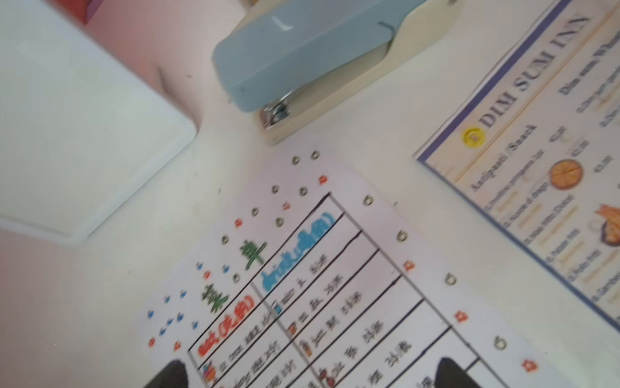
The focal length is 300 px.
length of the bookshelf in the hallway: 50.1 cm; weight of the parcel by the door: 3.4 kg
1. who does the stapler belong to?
can't tell from the photo
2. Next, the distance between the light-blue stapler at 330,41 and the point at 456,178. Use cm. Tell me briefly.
Best guess: 10.7 cm.
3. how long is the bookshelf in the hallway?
50.1 cm
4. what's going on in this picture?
a blue and beige stapler sits on a white surface near a hand-decorated paper with a table on it, a printed menu and the corner of a white object.
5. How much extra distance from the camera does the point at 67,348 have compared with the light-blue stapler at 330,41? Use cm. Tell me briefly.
About 8.8 cm further away.
